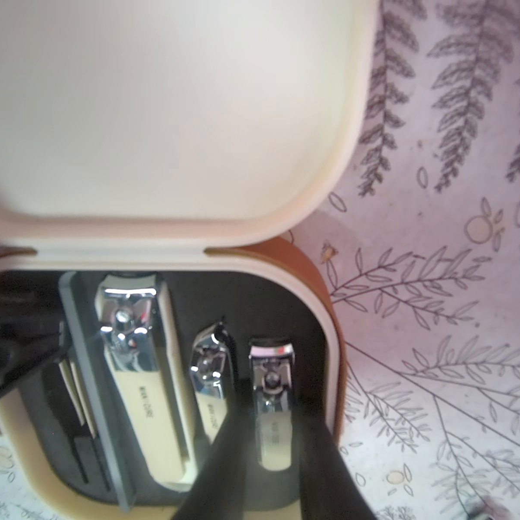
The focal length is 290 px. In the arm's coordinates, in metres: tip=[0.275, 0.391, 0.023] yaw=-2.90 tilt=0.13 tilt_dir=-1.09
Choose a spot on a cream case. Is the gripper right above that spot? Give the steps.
Cream case: at (109, 134)
Spot straight below the gripper: (273, 418)
Offset right in the picture ≈ -0.035 m
Offset up in the picture ≈ 0.082 m
Picture right, in the arm's axes = (cos(yaw), sin(yaw)) = (cos(-2.90), sin(-2.90)) = (-0.971, -0.239)
Picture up, in the arm's axes = (-sin(yaw), cos(yaw)) = (0.239, -0.971)
Move = offset right × picture right + offset up × picture up = -0.035 × (-0.971, -0.239) + 0.082 × (0.239, -0.971) = (0.054, -0.071) m
New position = tip + move = (0.275, 0.391) + (0.054, -0.071) = (0.329, 0.320) m
Length of the move = √(0.054² + (-0.071)²) = 0.089 m
Lined up (within 0.02 m)? 0.089 ≥ 0.02, so no
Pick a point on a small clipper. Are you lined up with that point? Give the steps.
Small clipper: at (271, 352)
Spot straight below the gripper: (273, 418)
Offset right in the picture ≈ 0.000 m
Offset up in the picture ≈ 0.025 m
Picture right, in the arm's axes = (cos(yaw), sin(yaw)) = (cos(-2.90), sin(-2.90)) = (-0.971, -0.239)
Picture up, in the arm's axes = (-sin(yaw), cos(yaw)) = (0.239, -0.971)
Move = offset right × picture right + offset up × picture up = 0.000 × (-0.971, -0.239) + 0.025 × (0.239, -0.971) = (0.006, -0.024) m
New position = tip + move = (0.275, 0.391) + (0.006, -0.024) = (0.281, 0.367) m
Length of the move = √(0.006² + (-0.024)²) = 0.025 m
Lined up (within 0.02 m)? 0.025 ≥ 0.02, so no
